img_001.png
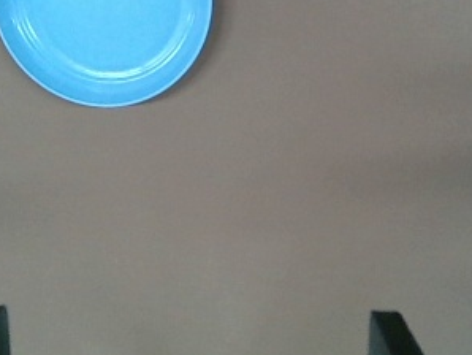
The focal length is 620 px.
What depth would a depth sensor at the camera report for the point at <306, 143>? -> roughly 0.604 m
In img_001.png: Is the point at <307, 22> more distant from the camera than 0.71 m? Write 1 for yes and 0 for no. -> 0
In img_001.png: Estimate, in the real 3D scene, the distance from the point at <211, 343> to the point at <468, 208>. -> roughly 0.308 m
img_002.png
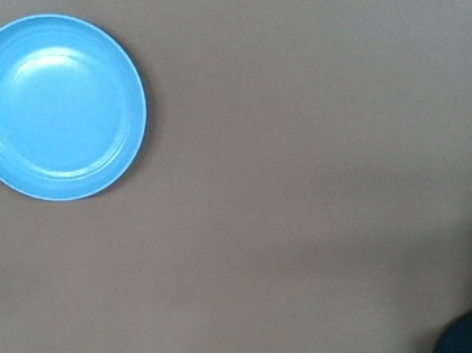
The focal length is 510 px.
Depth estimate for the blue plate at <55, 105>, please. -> roughly 0.543 m
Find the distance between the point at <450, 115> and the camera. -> roughly 0.601 m
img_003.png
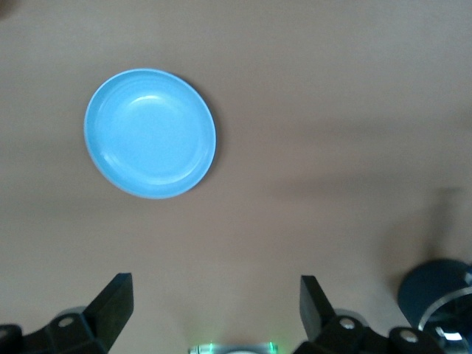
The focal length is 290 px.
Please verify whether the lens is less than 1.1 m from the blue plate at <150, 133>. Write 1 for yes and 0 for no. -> 1
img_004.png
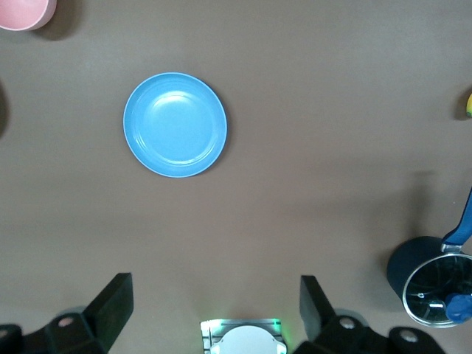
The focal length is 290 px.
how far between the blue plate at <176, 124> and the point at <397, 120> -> roughly 0.433 m
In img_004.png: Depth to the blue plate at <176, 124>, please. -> roughly 0.561 m
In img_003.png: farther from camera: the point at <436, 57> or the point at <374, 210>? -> the point at <374, 210>
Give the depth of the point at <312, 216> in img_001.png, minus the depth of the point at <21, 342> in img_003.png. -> 0.532 m
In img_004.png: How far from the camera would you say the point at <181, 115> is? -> roughly 0.556 m
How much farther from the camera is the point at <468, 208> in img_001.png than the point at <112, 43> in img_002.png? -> 0.104 m
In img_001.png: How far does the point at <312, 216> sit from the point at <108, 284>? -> roughly 0.229 m
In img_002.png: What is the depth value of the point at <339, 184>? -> roughly 0.606 m
